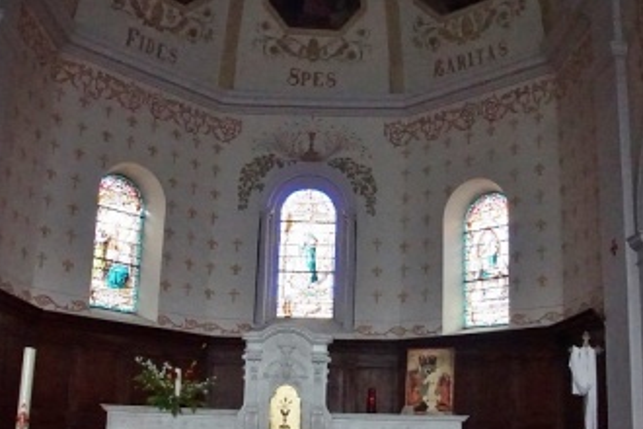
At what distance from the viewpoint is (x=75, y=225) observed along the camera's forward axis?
51.4 ft

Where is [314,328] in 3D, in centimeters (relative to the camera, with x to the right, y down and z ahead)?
(-13, 219, 1729)

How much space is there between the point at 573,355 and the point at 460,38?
8324 millimetres

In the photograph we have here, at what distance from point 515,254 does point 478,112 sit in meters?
2.95

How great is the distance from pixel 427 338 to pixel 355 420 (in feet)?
26.0

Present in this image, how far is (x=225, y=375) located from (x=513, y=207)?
6081 mm

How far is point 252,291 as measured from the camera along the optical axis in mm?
17321

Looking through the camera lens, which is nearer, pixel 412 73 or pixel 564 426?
pixel 564 426

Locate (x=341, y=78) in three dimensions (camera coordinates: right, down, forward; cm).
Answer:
(42, -275, 1849)

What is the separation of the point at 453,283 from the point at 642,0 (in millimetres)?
6294

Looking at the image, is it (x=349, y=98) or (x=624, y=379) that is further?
(x=349, y=98)

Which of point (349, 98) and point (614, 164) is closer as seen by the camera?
point (614, 164)

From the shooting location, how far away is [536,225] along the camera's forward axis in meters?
15.6

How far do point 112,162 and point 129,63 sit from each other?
192 cm

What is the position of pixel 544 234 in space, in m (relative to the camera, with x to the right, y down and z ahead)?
(3.83, 0.35, 15.44)

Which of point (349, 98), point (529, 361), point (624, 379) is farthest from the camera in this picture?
point (349, 98)

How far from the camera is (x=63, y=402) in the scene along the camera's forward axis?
1467cm

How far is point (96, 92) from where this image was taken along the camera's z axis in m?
16.5

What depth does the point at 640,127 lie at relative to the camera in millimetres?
12295

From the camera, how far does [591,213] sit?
1405 cm

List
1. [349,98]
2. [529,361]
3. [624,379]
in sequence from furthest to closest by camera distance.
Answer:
[349,98], [529,361], [624,379]

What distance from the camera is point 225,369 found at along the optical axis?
54.7ft

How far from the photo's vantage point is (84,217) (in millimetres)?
15856
